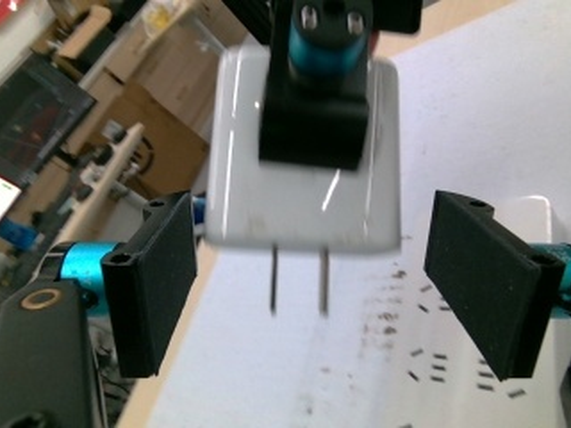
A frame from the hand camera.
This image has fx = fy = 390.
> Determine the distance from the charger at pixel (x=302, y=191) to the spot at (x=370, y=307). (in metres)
0.205 metres
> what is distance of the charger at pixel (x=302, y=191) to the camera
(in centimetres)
13.3 centimetres
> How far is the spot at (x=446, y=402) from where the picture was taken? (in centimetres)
21.0 centimetres
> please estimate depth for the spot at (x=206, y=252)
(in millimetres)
532 millimetres
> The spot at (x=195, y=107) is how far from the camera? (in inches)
111.3 inches
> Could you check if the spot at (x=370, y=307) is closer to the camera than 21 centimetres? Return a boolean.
false
